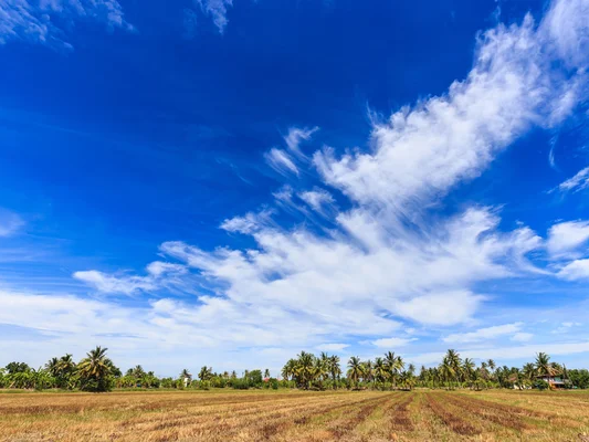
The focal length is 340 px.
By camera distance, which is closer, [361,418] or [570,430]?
[570,430]

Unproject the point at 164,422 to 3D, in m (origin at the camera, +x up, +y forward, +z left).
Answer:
(-13.71, 22.77, 8.80)

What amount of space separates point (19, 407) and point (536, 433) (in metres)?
46.4

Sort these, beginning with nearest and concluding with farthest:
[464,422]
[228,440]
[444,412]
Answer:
[228,440] → [464,422] → [444,412]

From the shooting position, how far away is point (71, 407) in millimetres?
35500

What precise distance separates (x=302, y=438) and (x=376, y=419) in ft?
39.9

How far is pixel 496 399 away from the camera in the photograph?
5614 cm

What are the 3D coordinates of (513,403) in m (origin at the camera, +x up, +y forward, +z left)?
(-24.44, 44.81, -29.00)

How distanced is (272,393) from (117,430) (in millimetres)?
66627

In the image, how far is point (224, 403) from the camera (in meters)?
43.0

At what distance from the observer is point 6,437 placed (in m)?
16.5

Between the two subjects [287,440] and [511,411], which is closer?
[287,440]

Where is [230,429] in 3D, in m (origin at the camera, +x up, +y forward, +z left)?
(-12.50, 20.11, 3.82)

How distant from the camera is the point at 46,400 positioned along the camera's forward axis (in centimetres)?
4842

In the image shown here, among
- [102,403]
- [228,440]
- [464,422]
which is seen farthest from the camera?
[102,403]

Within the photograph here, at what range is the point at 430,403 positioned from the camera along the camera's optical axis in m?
46.8

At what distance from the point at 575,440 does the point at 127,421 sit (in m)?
26.5

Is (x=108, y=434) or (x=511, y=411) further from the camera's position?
(x=511, y=411)

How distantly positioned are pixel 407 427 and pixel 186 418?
16097 mm

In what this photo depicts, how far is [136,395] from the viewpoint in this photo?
68.8m

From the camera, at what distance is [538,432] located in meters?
19.5

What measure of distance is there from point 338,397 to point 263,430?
50.1m

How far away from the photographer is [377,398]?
63001mm
